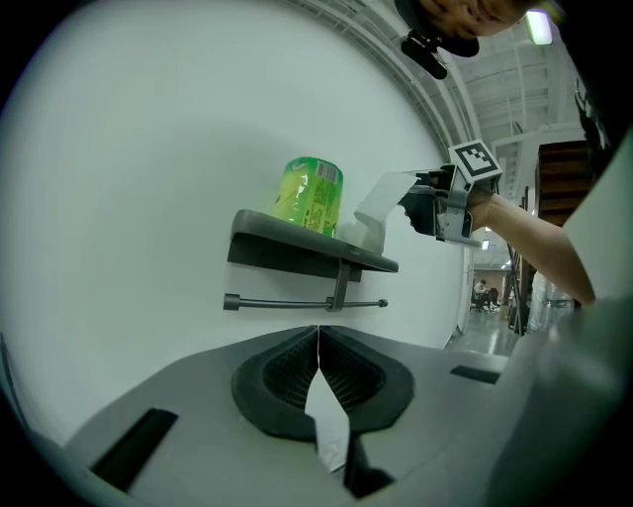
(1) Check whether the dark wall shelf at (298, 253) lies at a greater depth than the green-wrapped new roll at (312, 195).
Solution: yep
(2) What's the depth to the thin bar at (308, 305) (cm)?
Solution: About 17.6cm.
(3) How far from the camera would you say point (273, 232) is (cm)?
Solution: Roughly 13.1cm from the viewpoint.
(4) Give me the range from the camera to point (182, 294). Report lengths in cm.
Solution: Its depth is about 15.5cm.
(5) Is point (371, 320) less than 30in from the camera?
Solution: yep
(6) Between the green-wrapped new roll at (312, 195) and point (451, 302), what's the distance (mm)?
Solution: Roughly 1689mm in a straight line.
